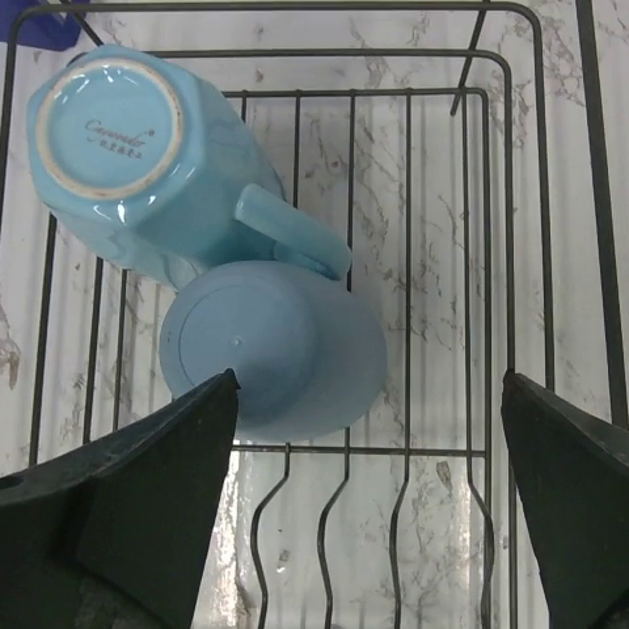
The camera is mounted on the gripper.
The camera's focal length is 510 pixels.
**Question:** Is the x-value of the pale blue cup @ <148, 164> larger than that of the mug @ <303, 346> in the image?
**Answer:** No

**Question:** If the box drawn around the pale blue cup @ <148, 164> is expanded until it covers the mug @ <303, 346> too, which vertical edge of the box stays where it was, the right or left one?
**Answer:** Left

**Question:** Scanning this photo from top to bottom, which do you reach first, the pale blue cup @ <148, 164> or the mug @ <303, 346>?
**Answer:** The pale blue cup

